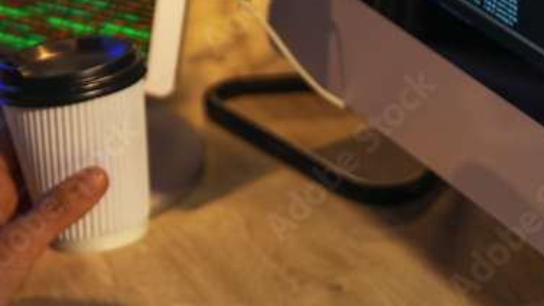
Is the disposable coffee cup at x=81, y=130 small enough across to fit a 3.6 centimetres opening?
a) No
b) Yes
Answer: a)
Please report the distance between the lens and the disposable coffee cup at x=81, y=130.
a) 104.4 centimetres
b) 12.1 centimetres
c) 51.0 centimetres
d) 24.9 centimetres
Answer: a)
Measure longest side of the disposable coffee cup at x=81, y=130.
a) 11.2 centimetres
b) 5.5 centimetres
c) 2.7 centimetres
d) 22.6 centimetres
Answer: a)
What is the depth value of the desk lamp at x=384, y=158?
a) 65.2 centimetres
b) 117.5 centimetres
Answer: b)
